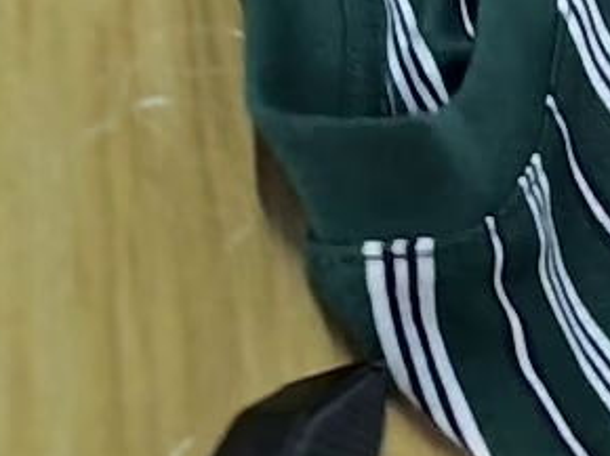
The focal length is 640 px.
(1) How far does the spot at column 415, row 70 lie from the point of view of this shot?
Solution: Close to 13.1 cm.
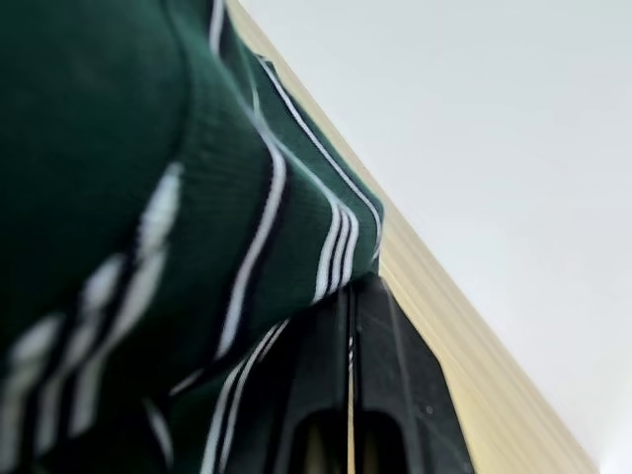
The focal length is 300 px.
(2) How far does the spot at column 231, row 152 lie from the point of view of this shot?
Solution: Close to 4.6 cm.
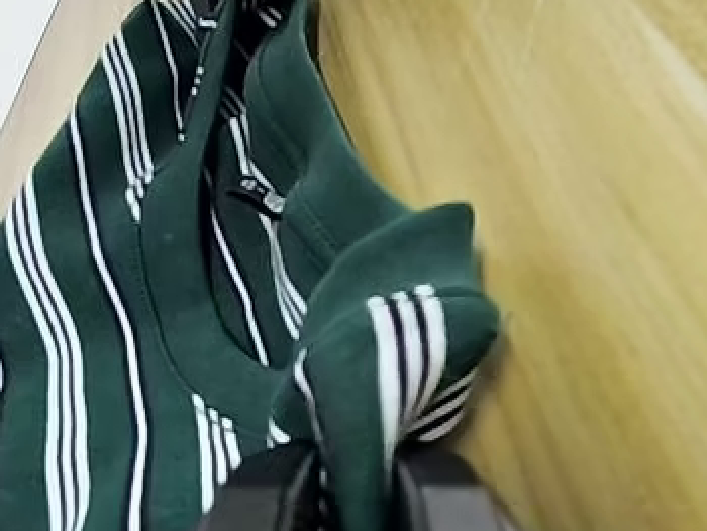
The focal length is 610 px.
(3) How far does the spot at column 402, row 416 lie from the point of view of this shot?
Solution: Close to 8.6 cm.
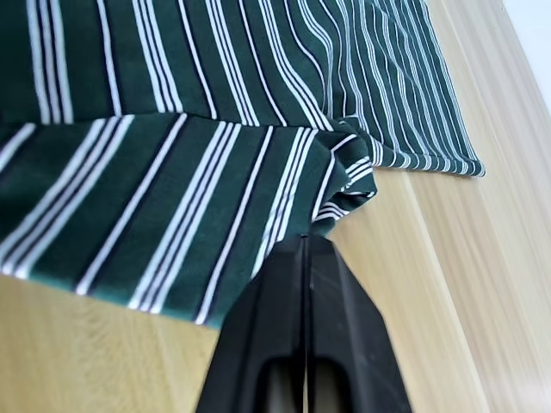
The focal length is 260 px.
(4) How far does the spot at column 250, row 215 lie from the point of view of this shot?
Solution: Close to 14.3 cm.
